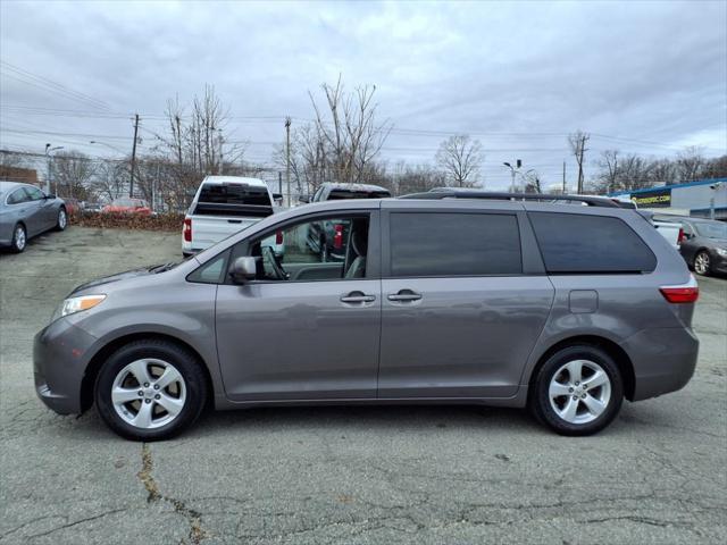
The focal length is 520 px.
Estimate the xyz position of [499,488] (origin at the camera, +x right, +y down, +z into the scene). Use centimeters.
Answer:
(83, 132, 317)

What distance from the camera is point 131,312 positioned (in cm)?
363

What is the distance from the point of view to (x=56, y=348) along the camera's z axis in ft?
11.9

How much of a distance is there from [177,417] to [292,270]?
146cm

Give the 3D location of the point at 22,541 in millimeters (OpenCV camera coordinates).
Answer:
(-1684, 1325, 2566)

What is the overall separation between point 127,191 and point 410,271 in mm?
20261

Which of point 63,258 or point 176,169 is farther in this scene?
point 176,169

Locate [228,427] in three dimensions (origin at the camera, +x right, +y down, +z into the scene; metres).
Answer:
(-1.03, 1.19, 3.98)

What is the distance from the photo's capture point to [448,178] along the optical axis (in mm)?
58281

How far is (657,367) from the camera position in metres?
4.00

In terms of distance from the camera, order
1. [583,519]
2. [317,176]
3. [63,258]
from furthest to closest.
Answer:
[317,176] → [63,258] → [583,519]

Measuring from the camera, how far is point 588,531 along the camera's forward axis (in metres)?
2.76

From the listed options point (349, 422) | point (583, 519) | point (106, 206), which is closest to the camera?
point (583, 519)

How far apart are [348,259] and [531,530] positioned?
2.36 metres

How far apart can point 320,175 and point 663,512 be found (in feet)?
75.0

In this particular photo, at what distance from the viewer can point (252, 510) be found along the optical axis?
2.88 m

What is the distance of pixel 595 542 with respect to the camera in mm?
2674

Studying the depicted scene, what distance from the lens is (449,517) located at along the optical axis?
286 cm

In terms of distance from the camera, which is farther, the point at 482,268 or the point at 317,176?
the point at 317,176

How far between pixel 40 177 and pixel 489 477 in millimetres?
22080

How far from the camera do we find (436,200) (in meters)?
4.18

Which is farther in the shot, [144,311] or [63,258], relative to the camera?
[63,258]

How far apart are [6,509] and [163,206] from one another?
1649 centimetres
